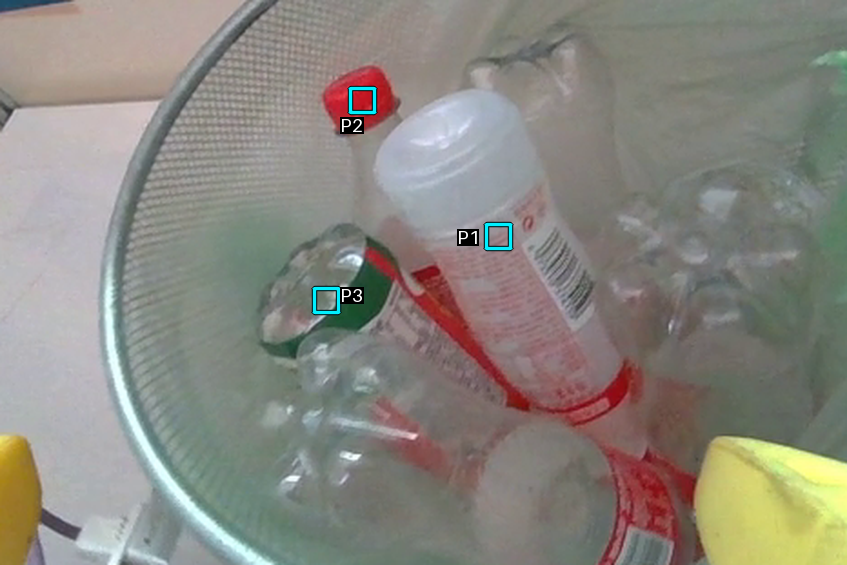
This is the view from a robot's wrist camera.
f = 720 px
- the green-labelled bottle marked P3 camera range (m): 0.263
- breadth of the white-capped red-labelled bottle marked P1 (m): 0.049
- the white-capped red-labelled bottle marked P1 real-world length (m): 0.145
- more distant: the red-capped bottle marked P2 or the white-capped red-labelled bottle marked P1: red-capped bottle
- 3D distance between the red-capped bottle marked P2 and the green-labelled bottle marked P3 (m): 0.089
